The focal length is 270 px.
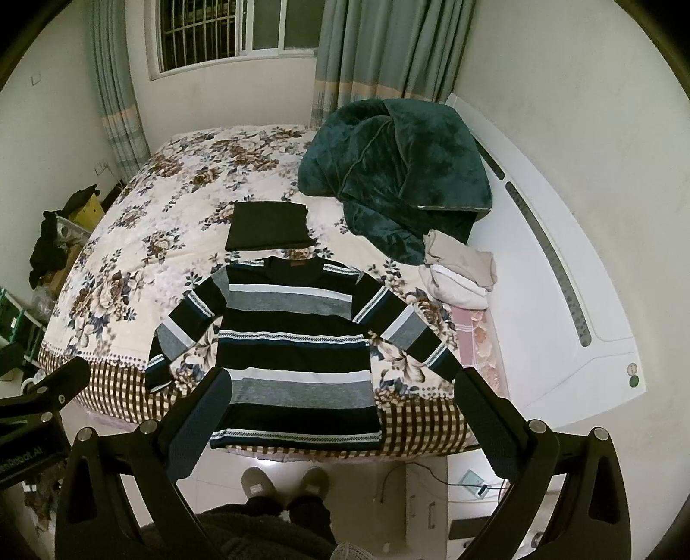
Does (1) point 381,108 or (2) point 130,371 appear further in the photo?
(1) point 381,108

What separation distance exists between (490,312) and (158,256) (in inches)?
51.07

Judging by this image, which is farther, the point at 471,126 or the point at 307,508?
the point at 471,126

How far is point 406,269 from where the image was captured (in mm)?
949

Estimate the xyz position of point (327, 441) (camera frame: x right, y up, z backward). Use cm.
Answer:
(-3.7, -38.4, -60.1)

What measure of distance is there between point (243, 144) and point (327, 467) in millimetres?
1717

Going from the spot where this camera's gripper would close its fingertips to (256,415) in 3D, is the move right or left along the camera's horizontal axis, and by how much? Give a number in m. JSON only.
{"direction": "left", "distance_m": 0.218}

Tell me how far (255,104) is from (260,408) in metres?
1.92

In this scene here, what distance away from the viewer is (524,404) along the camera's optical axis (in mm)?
646

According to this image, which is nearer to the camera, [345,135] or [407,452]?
[407,452]

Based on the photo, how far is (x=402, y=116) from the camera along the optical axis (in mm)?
984

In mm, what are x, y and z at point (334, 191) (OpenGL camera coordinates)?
(-30, 416, -1068)

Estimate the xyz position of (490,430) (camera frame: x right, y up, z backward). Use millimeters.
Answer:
(52, -49, -73)

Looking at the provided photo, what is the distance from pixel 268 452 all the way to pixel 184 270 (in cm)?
66.1

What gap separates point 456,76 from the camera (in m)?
1.20

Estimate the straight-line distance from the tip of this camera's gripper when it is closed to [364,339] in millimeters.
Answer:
653

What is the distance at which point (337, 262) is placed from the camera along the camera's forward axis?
3.029ft

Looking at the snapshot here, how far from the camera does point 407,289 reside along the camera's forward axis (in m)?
0.90

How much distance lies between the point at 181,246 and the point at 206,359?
481mm

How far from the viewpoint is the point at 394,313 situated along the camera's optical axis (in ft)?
2.73

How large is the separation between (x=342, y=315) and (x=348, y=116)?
101.6 centimetres

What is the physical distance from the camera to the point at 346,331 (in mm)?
777

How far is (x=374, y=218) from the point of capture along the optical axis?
1006 mm

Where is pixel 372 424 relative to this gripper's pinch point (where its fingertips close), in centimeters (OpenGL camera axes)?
(8.1, -31.5, -50.4)

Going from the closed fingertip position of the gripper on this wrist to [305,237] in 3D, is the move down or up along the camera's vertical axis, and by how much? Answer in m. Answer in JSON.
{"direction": "up", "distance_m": 0.231}
